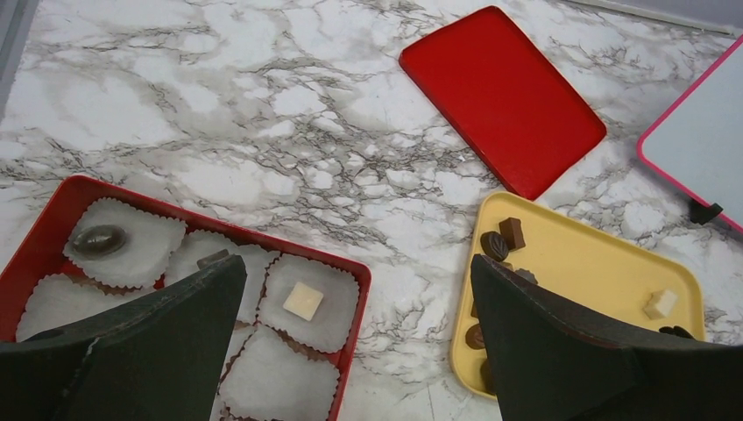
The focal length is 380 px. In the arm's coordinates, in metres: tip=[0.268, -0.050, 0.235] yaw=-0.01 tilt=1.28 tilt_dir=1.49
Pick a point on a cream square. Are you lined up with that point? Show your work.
Cream square: at (305, 297)
Spot straight below the gripper: (308, 325)
Offset right in the image ≈ -0.004 m
Offset up in the image ≈ 0.023 m
Image right, in the arm's axes = (cos(yaw), sin(yaw)) = (cos(-0.01), sin(-0.01)) = (1.000, -0.010)
Image up, in the arm's axes = (-sin(yaw), cos(yaw)) = (0.010, 1.000)
Move = offset right × image right + offset up × image up = -0.004 × (1.000, -0.010) + 0.023 × (0.010, 1.000) = (-0.004, 0.023) m
Goal = tip + move = (0.268, -0.050) + (-0.004, 0.023) = (0.264, -0.027) m
Distance to move = √((-0.004)² + 0.023²) = 0.023 m
Lined up (within 0.02 m)? 0.023 ≥ 0.02, so no
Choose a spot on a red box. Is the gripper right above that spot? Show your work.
Red box: at (37, 260)
Spot straight below the gripper: (308, 325)
Offset right in the image ≈ -0.205 m
Offset up in the image ≈ 0.037 m
Image right, in the arm's axes = (cos(yaw), sin(yaw)) = (cos(-0.01), sin(-0.01)) = (1.000, -0.010)
Image up, in the arm's axes = (-sin(yaw), cos(yaw)) = (0.010, 1.000)
Move = offset right × image right + offset up × image up = -0.205 × (1.000, -0.010) + 0.037 × (0.010, 1.000) = (-0.205, 0.039) m
Goal = tip + move = (0.268, -0.050) + (-0.205, 0.039) = (0.063, -0.011) m
Distance to move = √((-0.205)² + 0.039²) = 0.209 m
Lined up (within 0.02 m)? 0.209 ≥ 0.02, so no
